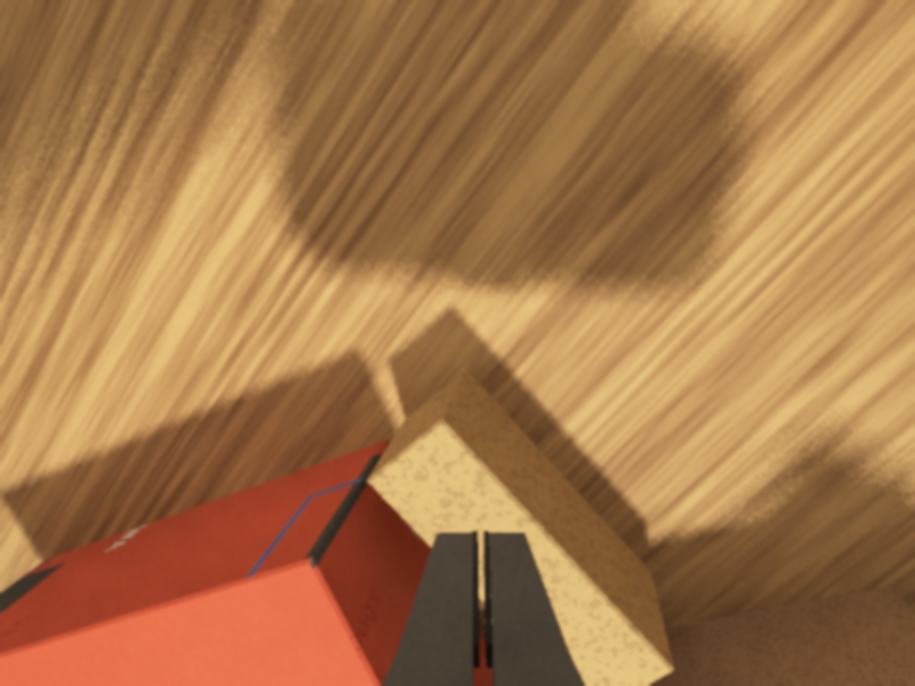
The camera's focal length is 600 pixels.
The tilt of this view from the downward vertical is 18 deg.
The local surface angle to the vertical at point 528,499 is 1 deg.
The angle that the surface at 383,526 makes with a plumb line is 0 deg.
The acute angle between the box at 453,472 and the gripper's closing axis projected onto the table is 49 deg.
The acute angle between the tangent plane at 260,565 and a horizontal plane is 89 deg.
